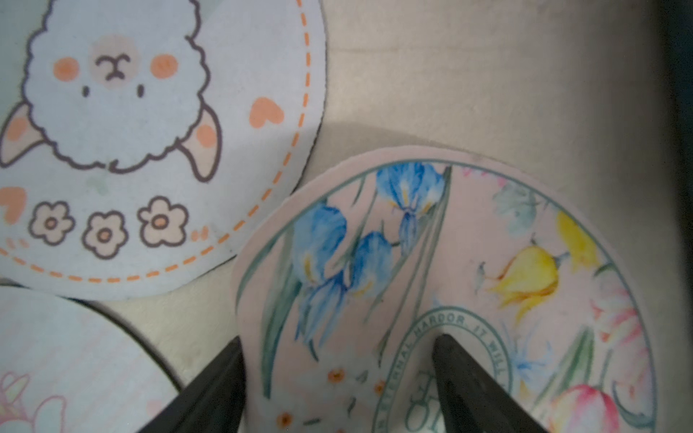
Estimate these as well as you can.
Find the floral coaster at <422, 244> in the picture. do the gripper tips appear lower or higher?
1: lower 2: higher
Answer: 1: lower
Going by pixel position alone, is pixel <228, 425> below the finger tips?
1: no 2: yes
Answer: 2: yes
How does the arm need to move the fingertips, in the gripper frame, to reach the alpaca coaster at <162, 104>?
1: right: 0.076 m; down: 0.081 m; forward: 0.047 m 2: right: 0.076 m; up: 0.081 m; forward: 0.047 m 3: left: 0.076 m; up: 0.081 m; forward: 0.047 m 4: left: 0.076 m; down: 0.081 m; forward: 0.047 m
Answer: 3: left: 0.076 m; up: 0.081 m; forward: 0.047 m
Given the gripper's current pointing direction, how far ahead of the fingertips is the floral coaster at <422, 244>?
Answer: 0.012 m
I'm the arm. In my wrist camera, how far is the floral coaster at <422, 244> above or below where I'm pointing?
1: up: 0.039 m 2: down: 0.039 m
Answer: 1: up: 0.039 m
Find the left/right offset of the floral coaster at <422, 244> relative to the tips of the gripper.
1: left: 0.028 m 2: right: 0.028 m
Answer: 2: right: 0.028 m
